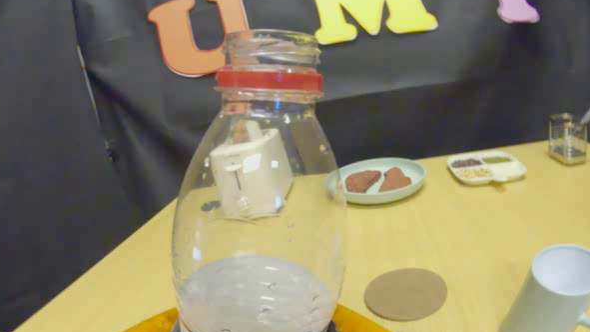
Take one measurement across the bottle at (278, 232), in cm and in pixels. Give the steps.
Physical size ~ 5.3 cm
Endpoints: (173, 230), (344, 234)
Size in the image = sqrt((344 - 173)**2 + (234 - 230)**2) = 171 px
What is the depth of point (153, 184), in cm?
93.3
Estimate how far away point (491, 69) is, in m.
0.647
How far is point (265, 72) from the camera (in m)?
0.086
